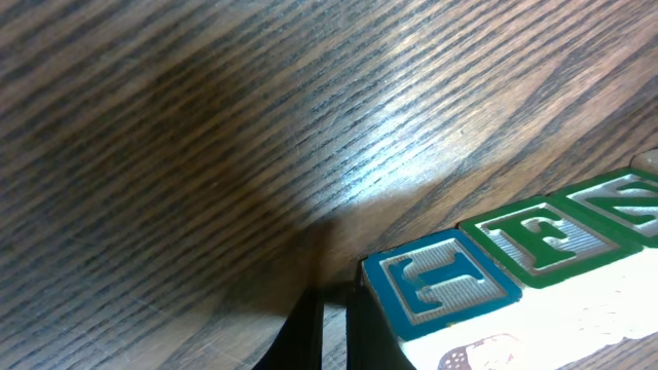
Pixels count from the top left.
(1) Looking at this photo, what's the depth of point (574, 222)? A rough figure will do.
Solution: 0.08 m
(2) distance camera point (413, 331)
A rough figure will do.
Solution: 0.07 m
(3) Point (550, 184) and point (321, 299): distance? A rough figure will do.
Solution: 0.08 m
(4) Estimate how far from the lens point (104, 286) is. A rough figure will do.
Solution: 0.08 m
